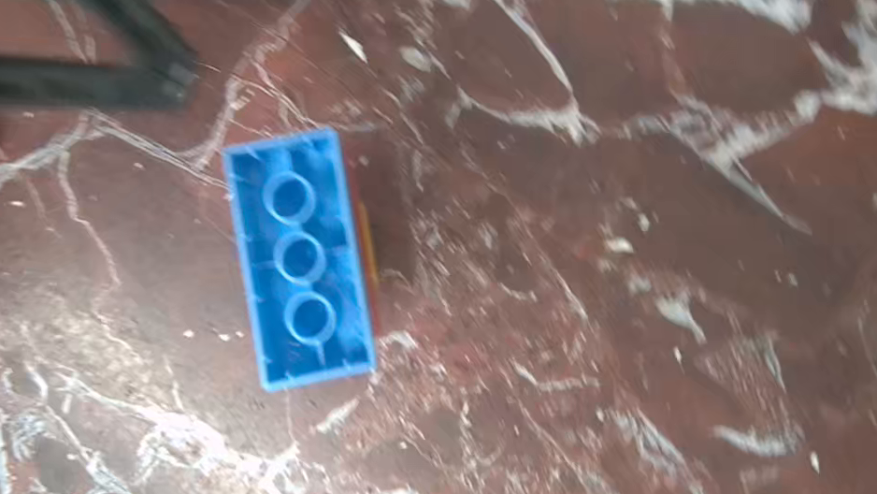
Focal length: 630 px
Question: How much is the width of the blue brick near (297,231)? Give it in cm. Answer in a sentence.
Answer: A grasp on the blue brick near (297,231) requires a jaw opening of about 3.5 cm.

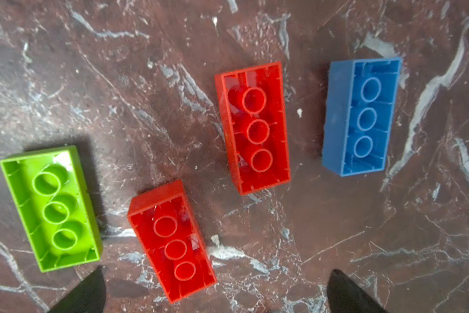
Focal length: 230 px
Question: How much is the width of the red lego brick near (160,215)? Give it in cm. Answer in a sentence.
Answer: A grasp on the red lego brick near (160,215) requires a jaw opening of about 3.3 cm.

